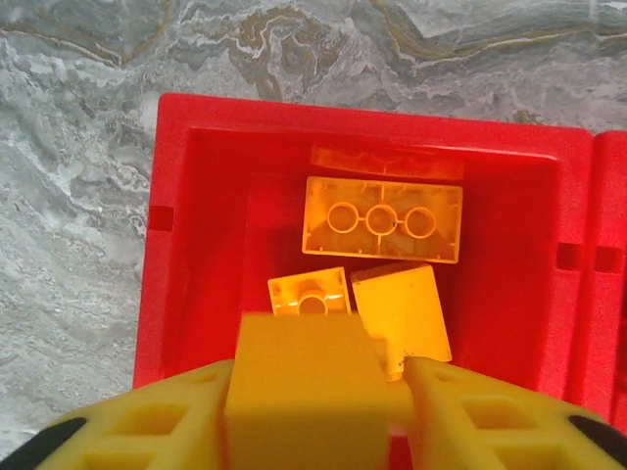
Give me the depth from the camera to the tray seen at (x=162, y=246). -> About 10.5 centimeters
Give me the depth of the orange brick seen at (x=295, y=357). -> About 7.9 centimeters
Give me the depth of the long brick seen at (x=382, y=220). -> About 15.3 centimeters
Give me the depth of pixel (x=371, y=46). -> About 18.1 centimeters
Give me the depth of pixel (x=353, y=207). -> About 15.1 centimeters
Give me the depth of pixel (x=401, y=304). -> About 14.7 centimeters
